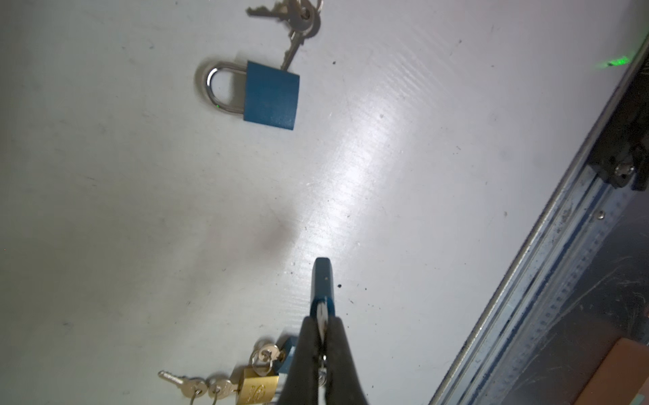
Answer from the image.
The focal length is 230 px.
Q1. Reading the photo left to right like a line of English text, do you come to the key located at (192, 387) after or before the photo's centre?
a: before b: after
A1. a

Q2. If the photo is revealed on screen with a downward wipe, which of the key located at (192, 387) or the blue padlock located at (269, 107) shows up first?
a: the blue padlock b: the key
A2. a

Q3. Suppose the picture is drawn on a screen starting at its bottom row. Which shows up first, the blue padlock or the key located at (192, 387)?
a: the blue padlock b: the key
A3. b

